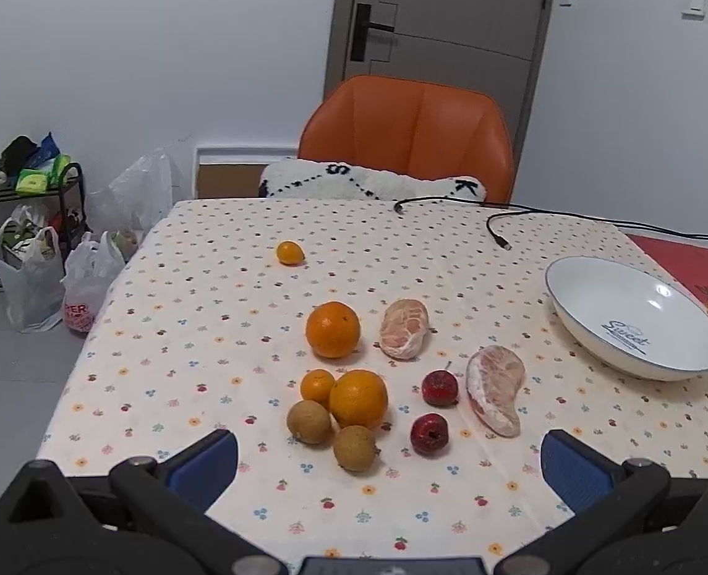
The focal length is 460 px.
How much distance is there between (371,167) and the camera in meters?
1.043

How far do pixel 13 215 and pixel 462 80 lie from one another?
190.1 cm

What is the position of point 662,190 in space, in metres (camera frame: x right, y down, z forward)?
(0.880, -0.302, 1.094)

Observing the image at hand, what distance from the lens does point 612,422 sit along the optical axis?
0.302 m

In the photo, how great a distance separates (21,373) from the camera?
49.95 inches

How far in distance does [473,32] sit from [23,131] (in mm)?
1913

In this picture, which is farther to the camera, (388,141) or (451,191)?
(388,141)

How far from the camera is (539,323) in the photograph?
417mm

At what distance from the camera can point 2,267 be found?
1.344 m

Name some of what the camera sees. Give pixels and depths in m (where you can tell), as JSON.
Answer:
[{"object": "white plate", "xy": [576, 314]}, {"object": "orange chair", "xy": [406, 138], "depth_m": 1.031}, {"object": "flowered tablecloth", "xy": [397, 506], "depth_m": 0.236}, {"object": "rack", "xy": [15, 194], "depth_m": 1.407}]

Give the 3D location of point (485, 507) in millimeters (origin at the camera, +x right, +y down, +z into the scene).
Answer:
(74, 127, 236)

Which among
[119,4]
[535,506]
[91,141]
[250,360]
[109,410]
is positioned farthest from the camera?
[91,141]

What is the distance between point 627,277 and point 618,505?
0.480 metres

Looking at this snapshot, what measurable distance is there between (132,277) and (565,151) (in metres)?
1.625

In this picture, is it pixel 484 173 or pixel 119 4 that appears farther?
pixel 119 4

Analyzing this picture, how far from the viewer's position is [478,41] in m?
1.644

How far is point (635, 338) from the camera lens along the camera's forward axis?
0.401 meters

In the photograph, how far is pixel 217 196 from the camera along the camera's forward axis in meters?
1.729
